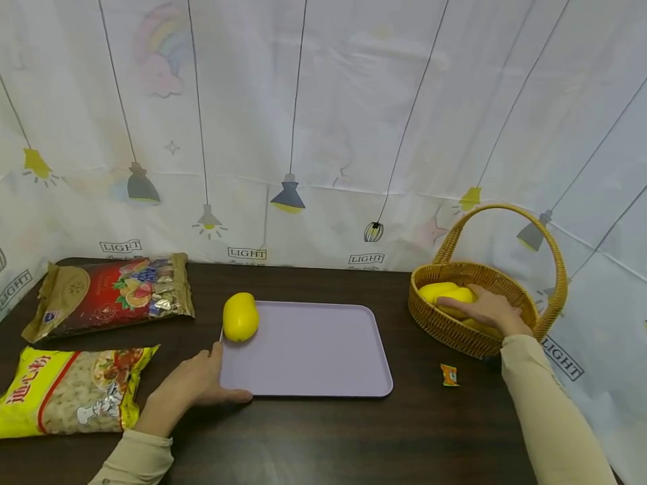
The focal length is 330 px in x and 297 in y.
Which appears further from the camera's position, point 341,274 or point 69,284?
point 341,274

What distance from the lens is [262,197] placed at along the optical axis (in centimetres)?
69.1

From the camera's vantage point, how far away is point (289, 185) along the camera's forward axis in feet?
2.18

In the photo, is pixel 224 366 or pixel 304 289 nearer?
pixel 224 366

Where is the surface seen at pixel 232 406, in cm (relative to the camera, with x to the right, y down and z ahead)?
(-14.5, 28.9, 52.0)

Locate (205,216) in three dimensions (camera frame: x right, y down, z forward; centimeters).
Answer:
(-26.4, -6.5, 73.7)

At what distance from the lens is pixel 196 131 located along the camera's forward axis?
610mm

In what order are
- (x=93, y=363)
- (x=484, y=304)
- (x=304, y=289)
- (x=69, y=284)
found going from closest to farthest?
(x=93, y=363) → (x=484, y=304) → (x=69, y=284) → (x=304, y=289)

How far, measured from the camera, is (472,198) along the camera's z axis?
2.332 feet

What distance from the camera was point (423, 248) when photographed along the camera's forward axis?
810 mm

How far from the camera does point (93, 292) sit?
0.63 metres

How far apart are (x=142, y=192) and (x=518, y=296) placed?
0.83 metres

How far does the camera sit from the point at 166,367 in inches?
22.45

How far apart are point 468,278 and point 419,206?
0.822 ft

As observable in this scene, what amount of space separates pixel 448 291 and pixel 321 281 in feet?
1.08

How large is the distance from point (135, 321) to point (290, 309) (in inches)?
11.57

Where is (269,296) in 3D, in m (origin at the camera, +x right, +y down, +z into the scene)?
(-0.134, 0.148, 0.818)

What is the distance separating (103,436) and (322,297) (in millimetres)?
520

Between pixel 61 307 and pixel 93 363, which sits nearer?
pixel 93 363

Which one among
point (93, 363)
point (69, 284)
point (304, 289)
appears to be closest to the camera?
point (93, 363)

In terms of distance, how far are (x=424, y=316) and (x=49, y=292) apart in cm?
75.6

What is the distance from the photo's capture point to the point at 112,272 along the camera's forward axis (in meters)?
0.69

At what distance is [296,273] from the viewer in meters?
0.90
